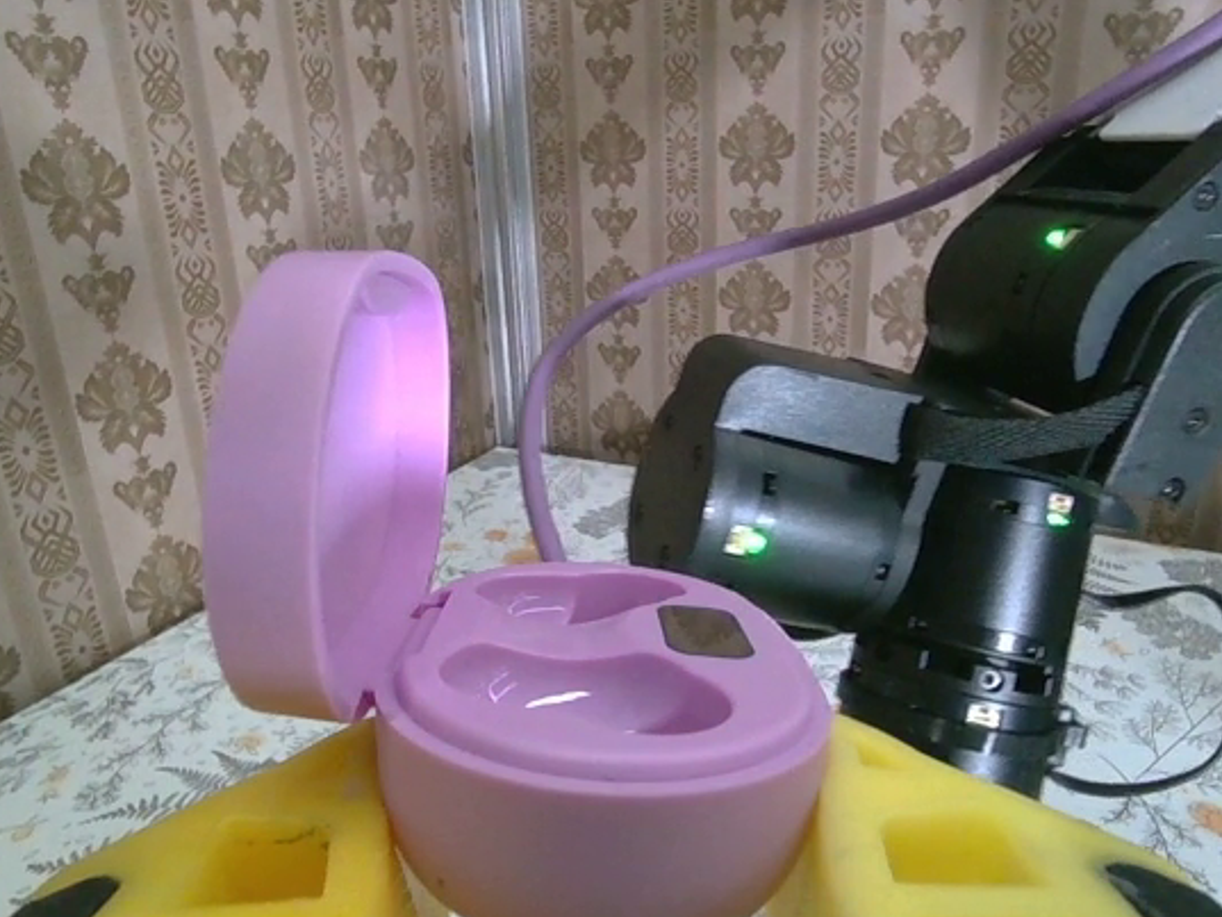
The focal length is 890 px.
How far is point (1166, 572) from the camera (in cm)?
62.1
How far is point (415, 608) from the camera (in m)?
0.098
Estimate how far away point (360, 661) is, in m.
0.081
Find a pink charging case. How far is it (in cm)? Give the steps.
Location: (601, 731)
Edge pixels: (223, 372), (752, 912)
Size in the image = √((752 − 223)² + (912 − 372)²) = 756 px
Actual size ≈ 5.6 cm
Distance from the camera = focal length × actual size ÷ size in the image = 890 × 5.6 ÷ 756 = 6.6 cm
